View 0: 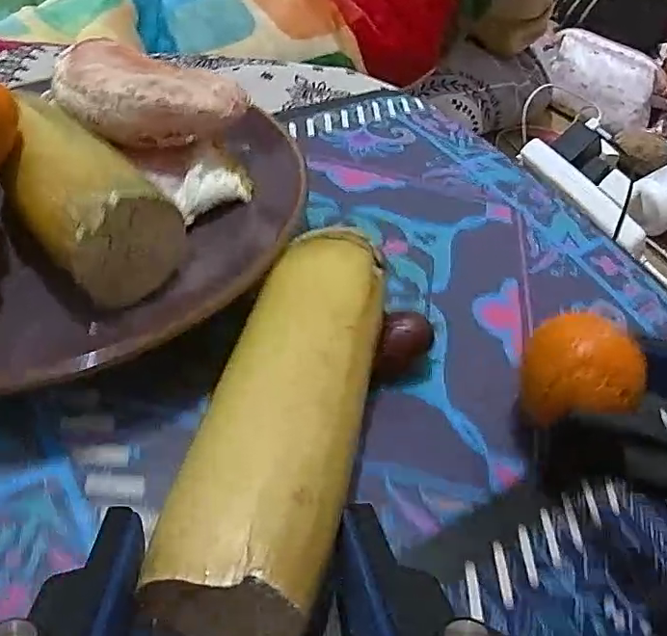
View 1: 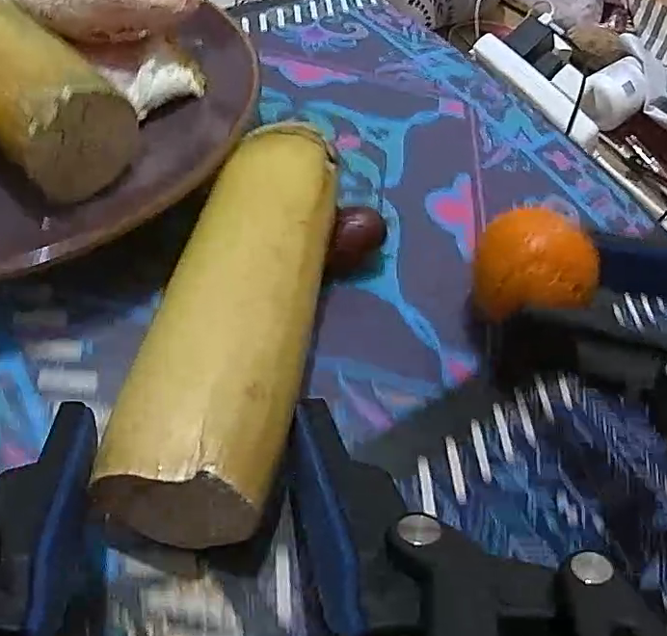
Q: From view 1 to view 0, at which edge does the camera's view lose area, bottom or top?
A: Bottom
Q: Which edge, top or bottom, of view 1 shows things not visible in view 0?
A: Bottom
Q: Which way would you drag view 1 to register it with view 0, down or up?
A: Down
